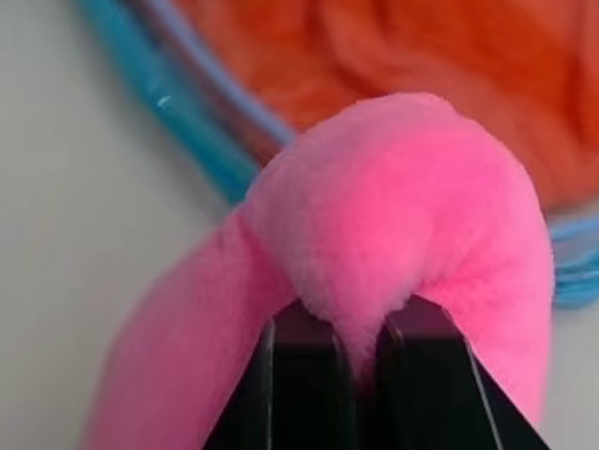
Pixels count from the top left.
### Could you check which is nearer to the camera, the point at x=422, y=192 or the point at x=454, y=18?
The point at x=422, y=192

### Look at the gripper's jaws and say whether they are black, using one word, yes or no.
Yes

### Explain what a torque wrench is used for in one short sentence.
A torque wrench tightens a fastener to a set amount of torque.

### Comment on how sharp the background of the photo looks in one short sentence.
The background looks soft and blurry.

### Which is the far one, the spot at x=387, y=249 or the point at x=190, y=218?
The point at x=190, y=218

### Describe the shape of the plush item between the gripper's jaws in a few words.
Rounded and bent over

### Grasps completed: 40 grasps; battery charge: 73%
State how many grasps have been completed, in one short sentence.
40 grasps have been completed.

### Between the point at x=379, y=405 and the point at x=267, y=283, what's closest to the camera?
The point at x=379, y=405

